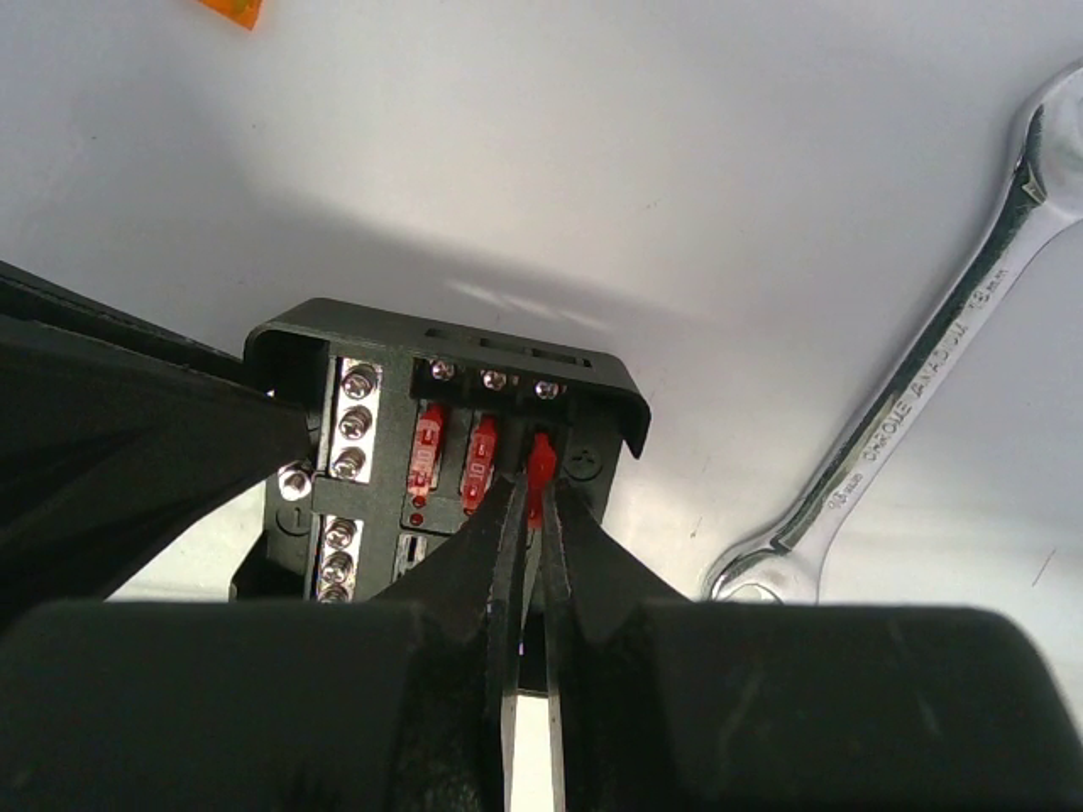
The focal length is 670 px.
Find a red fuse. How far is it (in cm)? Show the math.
Pixel: (430, 423)
Edges: (418, 497), (433, 405)
Span in the image = sqrt((433 - 418)^2 + (497 - 405)^2) = 93 px
True span: about 2.2 cm
Depth = focal length * true span / span in the image = 670 * 2.2 / 93 = 15.8 cm
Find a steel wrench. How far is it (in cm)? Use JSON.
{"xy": [775, 565], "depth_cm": 18.9}
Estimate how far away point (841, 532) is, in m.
0.19
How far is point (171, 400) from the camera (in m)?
0.12
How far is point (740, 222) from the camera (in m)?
0.16
